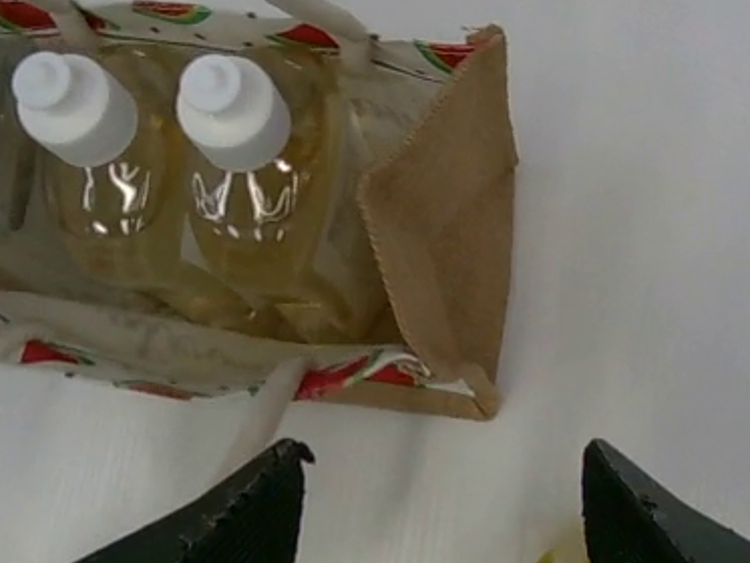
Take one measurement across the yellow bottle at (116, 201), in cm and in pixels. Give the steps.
Actual size ≈ 4.5 cm
Edges: (57, 222), (178, 180)
Size in pixels = √((178 - 57)² + (222 - 180)²) = 128 px
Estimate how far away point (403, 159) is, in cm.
25.8
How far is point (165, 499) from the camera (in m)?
0.40
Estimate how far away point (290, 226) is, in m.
0.27
